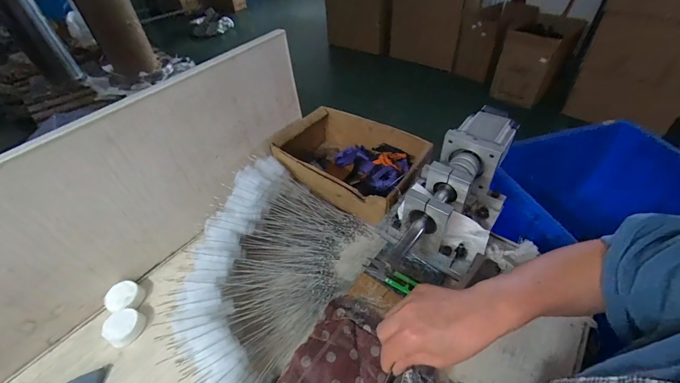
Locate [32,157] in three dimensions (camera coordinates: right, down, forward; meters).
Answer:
(-0.366, -0.041, 0.375)

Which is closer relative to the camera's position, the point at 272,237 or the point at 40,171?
the point at 40,171

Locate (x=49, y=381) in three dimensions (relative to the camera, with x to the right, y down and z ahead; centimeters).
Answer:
(-40.2, 26.3, 43.6)

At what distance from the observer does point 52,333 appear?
1.535ft

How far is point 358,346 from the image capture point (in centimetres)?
38.6

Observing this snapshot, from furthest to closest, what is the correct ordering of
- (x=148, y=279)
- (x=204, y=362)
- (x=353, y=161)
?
(x=353, y=161)
(x=148, y=279)
(x=204, y=362)

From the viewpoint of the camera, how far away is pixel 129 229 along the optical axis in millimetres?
505

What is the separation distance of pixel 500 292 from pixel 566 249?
0.120 m

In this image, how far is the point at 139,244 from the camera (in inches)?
20.76

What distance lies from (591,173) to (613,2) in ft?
1.400

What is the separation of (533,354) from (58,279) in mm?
666

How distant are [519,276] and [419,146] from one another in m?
0.369

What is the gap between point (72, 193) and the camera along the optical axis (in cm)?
42.1

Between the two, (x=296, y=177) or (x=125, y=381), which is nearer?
(x=125, y=381)

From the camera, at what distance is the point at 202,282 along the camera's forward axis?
0.445 meters

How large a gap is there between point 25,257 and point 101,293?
4.76 inches

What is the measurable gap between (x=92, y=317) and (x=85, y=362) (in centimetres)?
6.9

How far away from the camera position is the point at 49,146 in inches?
15.05

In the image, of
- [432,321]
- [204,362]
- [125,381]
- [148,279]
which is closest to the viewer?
[432,321]

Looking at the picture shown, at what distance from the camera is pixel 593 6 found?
21.71 inches

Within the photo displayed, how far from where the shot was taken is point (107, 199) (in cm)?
45.9

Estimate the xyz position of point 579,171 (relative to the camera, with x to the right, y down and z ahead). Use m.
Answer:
(0.632, -0.053, 0.832)

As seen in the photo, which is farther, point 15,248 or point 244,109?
point 244,109
